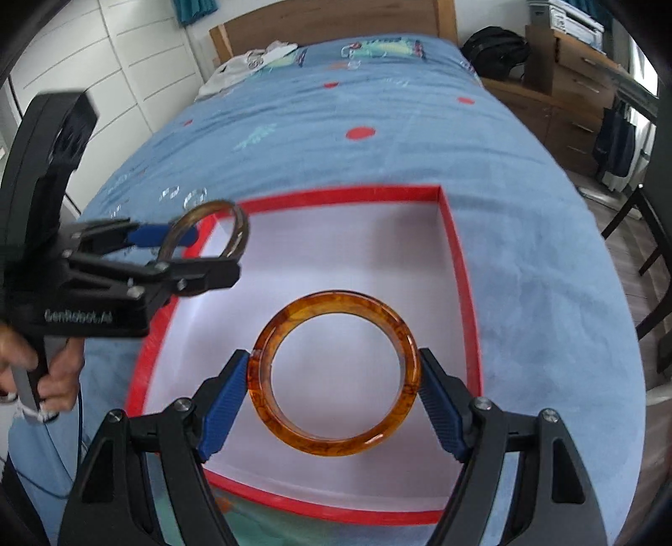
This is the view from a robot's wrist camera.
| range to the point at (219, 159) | 375 millimeters. |
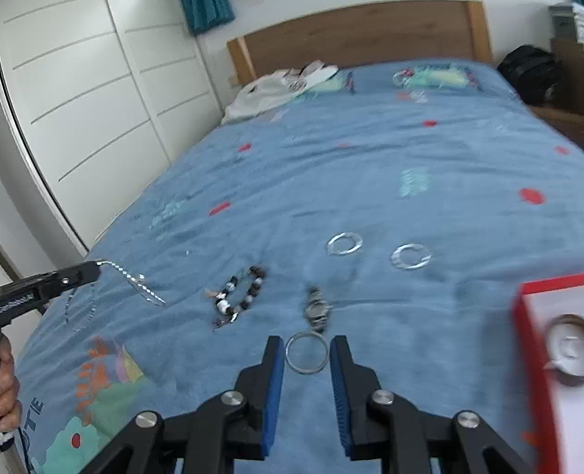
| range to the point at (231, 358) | 267 millimeters. |
